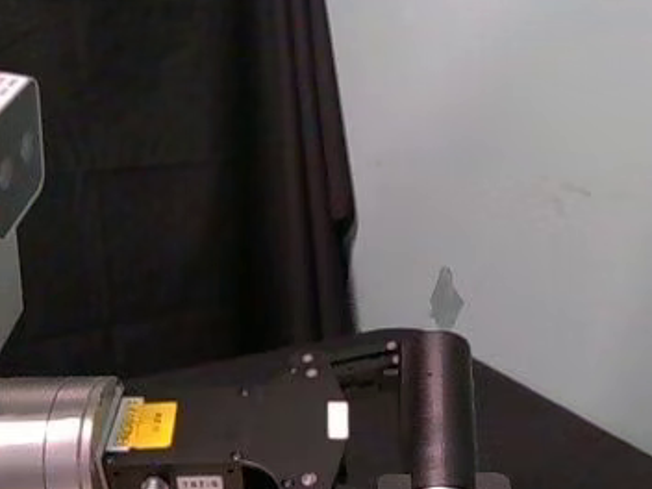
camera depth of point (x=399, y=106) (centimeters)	82.3
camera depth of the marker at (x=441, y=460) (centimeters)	15.3
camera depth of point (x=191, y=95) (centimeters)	91.4
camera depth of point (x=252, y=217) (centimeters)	97.2
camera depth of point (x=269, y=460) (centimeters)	29.0
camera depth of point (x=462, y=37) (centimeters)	68.4
